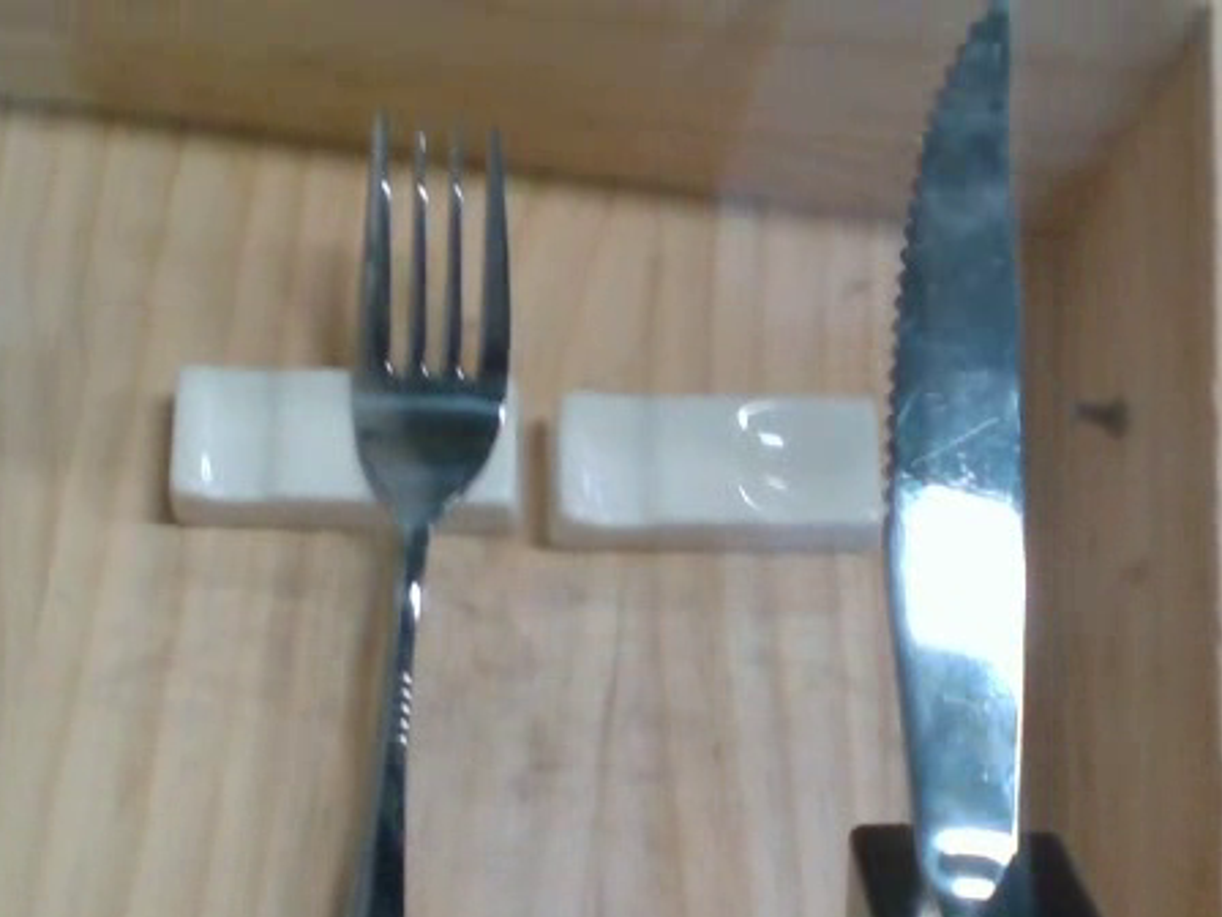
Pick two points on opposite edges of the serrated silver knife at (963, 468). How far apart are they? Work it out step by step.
Physical span ≈ 1.3 cm
Edges: (890, 468), (1021, 468)
Span in the image = 1021 − 890 = 131 px
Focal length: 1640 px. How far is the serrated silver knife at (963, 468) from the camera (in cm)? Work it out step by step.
Distance from the camera = focal length × physical span / span in the image = 1640 × 1.3 / 131 = 16.3 cm
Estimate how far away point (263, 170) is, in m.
0.40
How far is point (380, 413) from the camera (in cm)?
36.3
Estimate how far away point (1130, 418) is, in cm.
35.4
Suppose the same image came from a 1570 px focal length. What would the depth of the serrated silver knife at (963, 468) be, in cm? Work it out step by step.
Distance from the camera = focal length × physical span / span in the image = 1570 × 1.3 / 131 = 15.6 cm
